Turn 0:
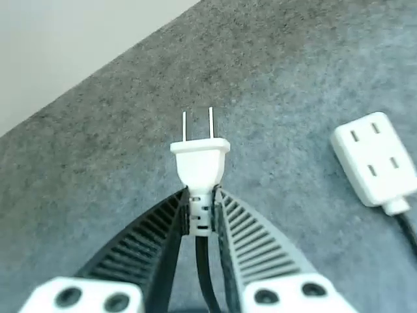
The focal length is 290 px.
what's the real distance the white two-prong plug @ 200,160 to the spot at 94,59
16.7cm
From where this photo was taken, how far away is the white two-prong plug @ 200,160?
13.6cm
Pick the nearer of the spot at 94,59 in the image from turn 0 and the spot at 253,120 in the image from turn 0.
the spot at 253,120 in the image from turn 0
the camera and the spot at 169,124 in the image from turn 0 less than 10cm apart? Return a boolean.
false
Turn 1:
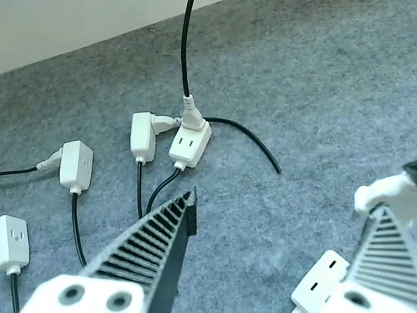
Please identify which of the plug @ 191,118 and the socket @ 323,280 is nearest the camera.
the socket
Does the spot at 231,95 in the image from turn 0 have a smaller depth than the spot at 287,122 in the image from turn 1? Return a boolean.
true
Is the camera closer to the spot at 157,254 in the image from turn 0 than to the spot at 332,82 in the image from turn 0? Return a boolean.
true
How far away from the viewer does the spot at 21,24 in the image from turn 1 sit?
39.6cm
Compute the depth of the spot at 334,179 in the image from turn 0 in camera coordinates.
18.2cm
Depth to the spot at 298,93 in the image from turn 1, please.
32.6cm
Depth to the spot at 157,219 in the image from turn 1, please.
10.6cm
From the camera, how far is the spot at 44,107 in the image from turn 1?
39.4cm
